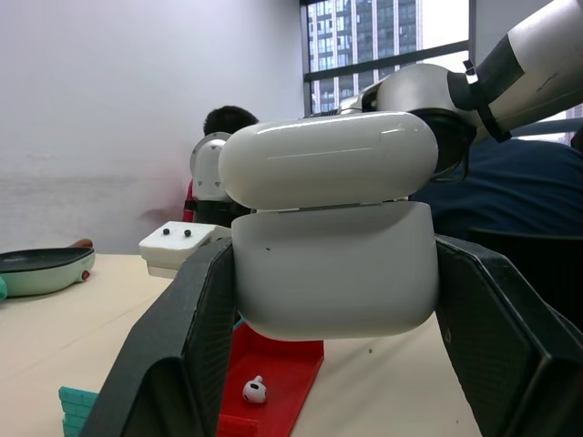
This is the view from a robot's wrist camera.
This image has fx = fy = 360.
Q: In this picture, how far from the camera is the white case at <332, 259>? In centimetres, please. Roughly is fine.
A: 9 cm
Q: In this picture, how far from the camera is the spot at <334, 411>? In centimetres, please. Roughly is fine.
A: 26 cm
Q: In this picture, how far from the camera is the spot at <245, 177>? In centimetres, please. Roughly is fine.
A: 8 cm
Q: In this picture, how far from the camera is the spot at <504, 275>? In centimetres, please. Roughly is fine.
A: 7 cm
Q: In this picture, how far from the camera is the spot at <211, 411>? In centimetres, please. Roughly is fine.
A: 7 cm
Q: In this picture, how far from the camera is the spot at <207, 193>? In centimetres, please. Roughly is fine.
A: 33 cm
